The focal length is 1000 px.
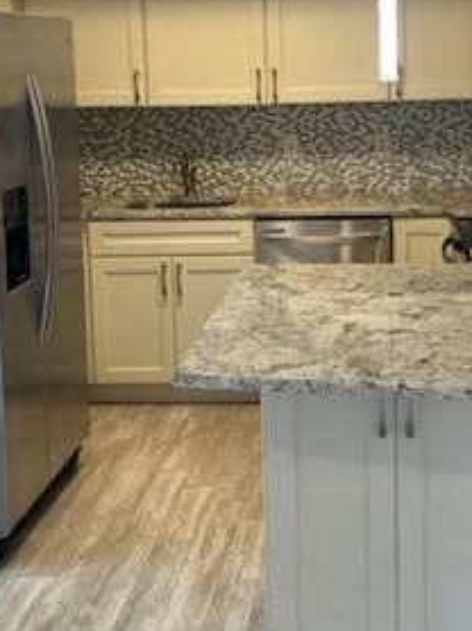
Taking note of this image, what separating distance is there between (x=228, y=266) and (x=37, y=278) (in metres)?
1.28

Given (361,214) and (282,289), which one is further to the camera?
(361,214)

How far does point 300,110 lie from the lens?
4.99m

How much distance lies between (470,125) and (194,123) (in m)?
1.41

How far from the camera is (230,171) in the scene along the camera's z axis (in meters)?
5.09

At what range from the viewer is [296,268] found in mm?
3196

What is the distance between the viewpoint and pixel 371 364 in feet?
7.08

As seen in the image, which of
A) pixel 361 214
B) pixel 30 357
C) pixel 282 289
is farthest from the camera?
pixel 361 214

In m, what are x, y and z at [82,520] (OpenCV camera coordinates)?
(-0.53, 0.71, 3.65)

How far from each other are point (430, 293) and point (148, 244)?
6.68 ft

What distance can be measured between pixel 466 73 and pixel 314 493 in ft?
8.99

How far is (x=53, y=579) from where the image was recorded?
10.7ft

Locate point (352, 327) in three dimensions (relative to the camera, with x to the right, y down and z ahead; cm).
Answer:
(29, 3, 247)

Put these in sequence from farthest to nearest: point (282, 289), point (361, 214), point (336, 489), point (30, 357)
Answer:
point (361, 214) → point (30, 357) → point (282, 289) → point (336, 489)

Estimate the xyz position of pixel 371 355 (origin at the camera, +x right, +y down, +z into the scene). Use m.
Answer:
(0.30, 0.09, 2.23)

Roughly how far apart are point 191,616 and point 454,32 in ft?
9.37

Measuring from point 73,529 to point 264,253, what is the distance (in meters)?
1.58

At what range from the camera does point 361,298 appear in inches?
109

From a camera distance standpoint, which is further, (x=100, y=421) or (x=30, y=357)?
(x=100, y=421)

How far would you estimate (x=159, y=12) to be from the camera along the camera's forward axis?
459 cm

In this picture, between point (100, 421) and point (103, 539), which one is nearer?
point (103, 539)

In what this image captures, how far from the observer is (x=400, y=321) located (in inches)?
99.3

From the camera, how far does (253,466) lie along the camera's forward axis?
405cm
